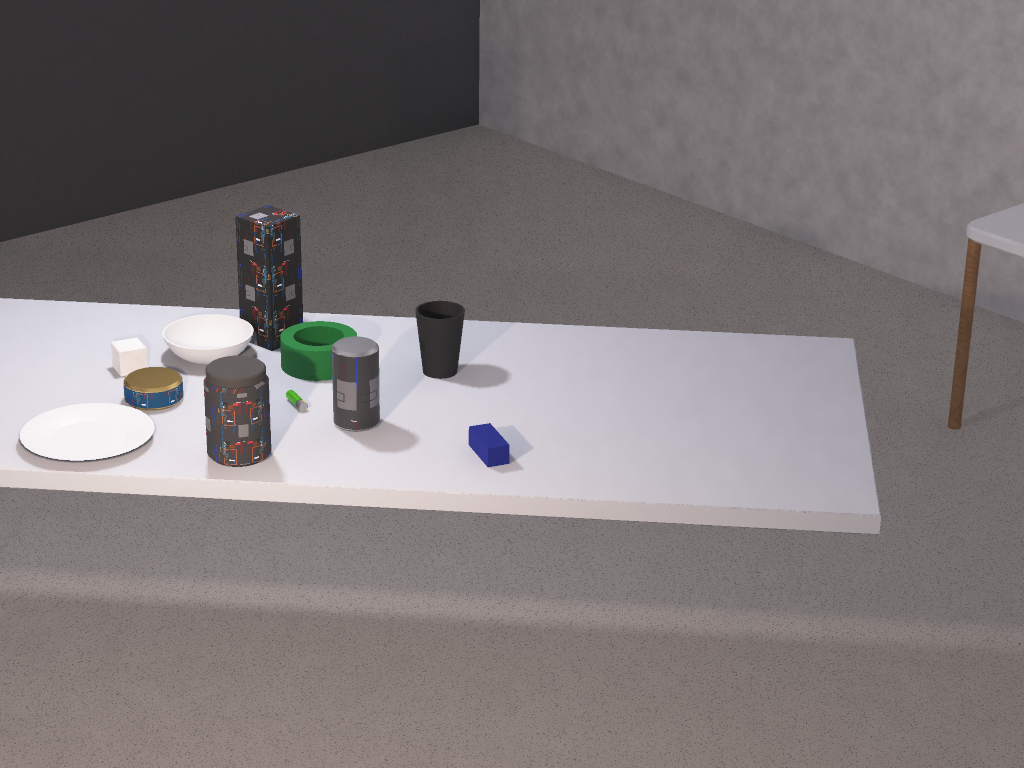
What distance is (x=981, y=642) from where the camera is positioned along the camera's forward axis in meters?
3.72

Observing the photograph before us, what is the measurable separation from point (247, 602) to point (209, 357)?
79.4 cm

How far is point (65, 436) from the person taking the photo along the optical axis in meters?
2.94

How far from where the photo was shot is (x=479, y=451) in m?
2.90

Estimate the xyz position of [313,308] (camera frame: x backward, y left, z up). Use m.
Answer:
(-5.081, 0.480, 0.182)

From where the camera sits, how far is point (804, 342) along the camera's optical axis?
3.29m

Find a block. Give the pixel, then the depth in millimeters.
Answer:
(489,445), 2877 millimeters

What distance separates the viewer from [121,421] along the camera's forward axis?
2.98 metres

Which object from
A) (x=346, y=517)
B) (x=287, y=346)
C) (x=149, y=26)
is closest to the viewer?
(x=287, y=346)

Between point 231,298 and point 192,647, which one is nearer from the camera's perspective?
point 192,647

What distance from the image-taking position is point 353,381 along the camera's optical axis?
115.75 inches

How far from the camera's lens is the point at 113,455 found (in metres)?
2.87

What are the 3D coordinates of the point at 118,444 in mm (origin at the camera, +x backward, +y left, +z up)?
(-2920, 547, -84)

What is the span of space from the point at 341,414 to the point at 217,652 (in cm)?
84.8

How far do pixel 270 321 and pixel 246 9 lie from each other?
2.71 metres

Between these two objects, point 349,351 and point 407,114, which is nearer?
point 349,351

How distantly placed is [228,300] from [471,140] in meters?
1.41

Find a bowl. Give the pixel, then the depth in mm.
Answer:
(207,337), 3248 mm

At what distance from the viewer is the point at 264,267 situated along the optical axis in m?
3.18
